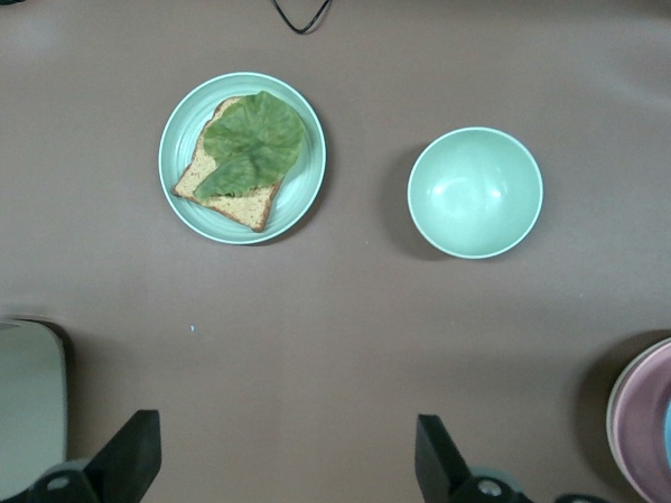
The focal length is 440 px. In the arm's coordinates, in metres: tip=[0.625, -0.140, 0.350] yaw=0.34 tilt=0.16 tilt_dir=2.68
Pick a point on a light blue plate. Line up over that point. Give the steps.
Light blue plate: pixel (304, 179)
Going straight down, the gripper lands at: (341, 332)
Offset right in the picture ≈ -0.037 m
Offset up in the picture ≈ 0.180 m
Picture right, in the arm's axes = (cos(yaw), sin(yaw)) = (cos(0.34), sin(0.34)) = (0.943, 0.333)
Picture up, in the arm's axes = (-sin(yaw), cos(yaw)) = (-0.333, 0.943)
Move = offset right · picture right + offset up · picture up = -0.037 · (0.943, 0.333) + 0.180 · (-0.333, 0.943) = (-0.095, 0.157) m
Goal = tip + move = (0.625, -0.140) + (-0.095, 0.157) = (0.530, 0.017) m
Distance to move = √((-0.095)² + 0.157²) = 0.184 m
Lined up to begin with (within 0.02 m)? 0.184 ≥ 0.02, so no
